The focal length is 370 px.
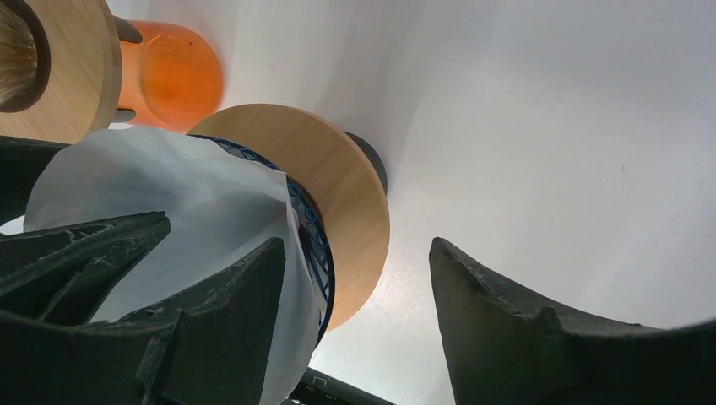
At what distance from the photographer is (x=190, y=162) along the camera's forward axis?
130 mm

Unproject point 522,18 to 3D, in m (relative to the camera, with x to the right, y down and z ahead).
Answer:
(0.118, -0.136, 0.265)

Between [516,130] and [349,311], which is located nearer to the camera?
[349,311]

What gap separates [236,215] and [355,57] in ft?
0.63

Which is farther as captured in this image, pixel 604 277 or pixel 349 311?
pixel 604 277

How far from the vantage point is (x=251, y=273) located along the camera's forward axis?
0.10 meters

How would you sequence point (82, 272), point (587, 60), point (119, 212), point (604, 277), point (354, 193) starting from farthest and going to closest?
point (604, 277)
point (587, 60)
point (354, 193)
point (119, 212)
point (82, 272)

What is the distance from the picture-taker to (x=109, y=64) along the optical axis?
0.585ft

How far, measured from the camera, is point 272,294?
0.13 m

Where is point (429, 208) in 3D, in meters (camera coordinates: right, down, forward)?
(0.057, 0.005, 0.306)

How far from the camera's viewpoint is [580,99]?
0.886 feet

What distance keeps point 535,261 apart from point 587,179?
7.6cm

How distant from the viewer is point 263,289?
4.53 inches

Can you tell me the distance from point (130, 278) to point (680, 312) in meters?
0.38

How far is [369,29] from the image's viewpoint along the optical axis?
0.28 metres

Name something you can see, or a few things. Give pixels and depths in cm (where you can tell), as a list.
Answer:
- blue-patterned glass cone (319, 245)
- filter (169, 186): 13.4 cm

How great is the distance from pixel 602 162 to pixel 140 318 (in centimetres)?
31.2

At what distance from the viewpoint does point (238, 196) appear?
0.15 metres
